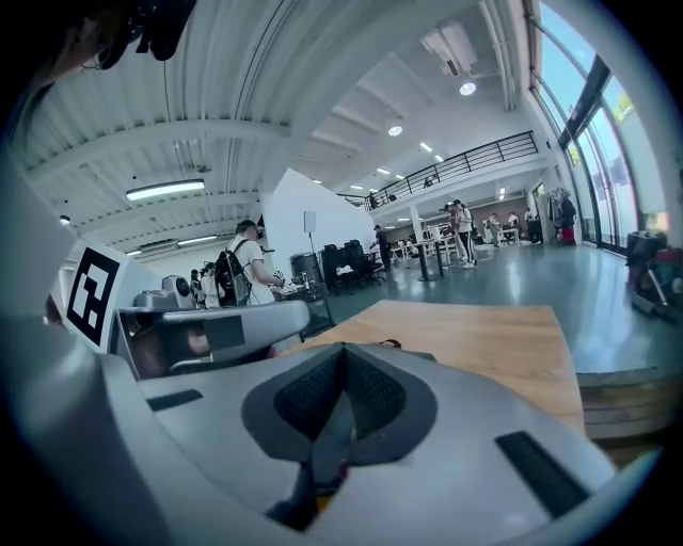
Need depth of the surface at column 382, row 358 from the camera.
About 7.9 cm

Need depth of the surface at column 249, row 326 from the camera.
About 9.2 cm

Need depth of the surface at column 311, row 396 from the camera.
About 7.0 cm

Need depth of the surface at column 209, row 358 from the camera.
About 7.4 cm

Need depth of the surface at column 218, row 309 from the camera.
About 8.7 cm

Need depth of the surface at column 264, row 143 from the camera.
About 183.5 cm

